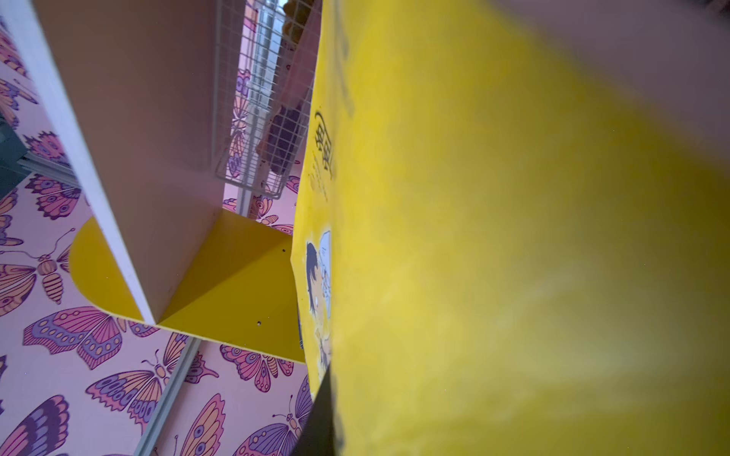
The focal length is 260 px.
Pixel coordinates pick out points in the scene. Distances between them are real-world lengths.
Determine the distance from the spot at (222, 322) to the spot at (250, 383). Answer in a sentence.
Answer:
The distance is about 0.416 meters.
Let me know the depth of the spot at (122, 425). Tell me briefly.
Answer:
0.561 meters.
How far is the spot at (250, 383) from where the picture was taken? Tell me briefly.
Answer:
0.687 meters, roughly.
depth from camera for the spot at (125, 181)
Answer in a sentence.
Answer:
That's 0.165 meters.
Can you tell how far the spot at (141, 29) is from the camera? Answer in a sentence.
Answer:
The camera is 0.131 meters from the spot at (141, 29).
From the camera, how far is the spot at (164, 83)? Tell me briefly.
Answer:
0.164 meters or so.
